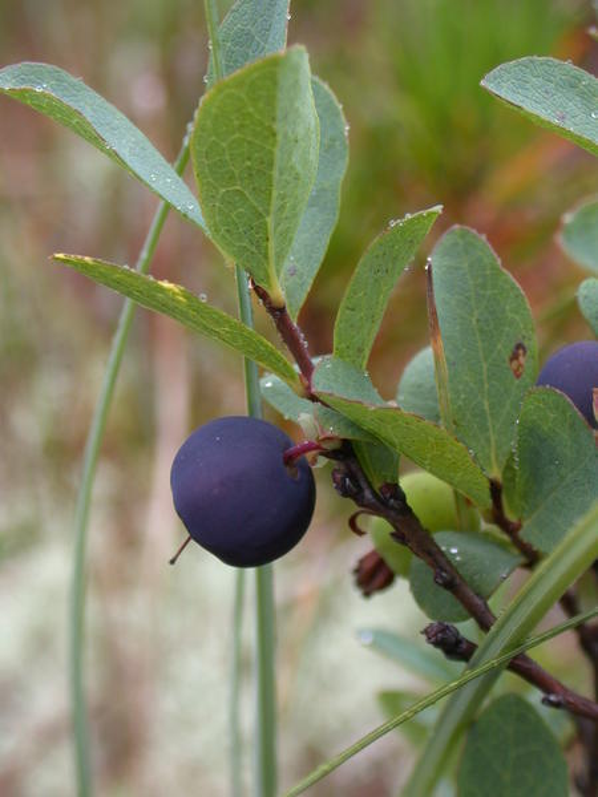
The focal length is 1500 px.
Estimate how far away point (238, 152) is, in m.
0.08
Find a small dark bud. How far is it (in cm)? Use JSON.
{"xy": [448, 640], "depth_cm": 9.6}
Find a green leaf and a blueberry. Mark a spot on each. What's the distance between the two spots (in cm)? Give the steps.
Green leaf: pixel (257, 161), depth ~ 8.4 cm
Blueberry: pixel (242, 490), depth ~ 9.1 cm
Gap across the image ~ 1.9 cm
Depth gap = 9.1 - 8.4 = 0.7 cm
Straight-line distance = sqrt(gap across the image**2 + depth gap**2) = sqrt(1.9**2 + 0.7**2) = 2.0 cm
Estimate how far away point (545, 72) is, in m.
0.09
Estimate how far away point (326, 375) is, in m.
0.09
